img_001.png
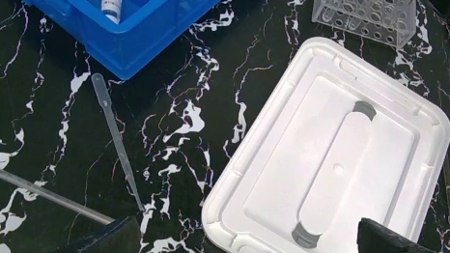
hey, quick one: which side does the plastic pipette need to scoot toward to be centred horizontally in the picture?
right

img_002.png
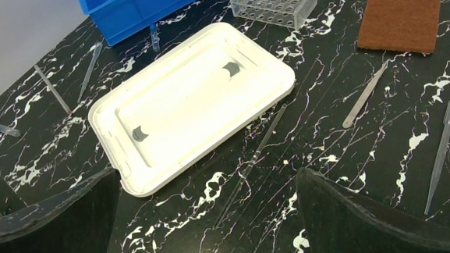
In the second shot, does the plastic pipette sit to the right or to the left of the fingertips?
right

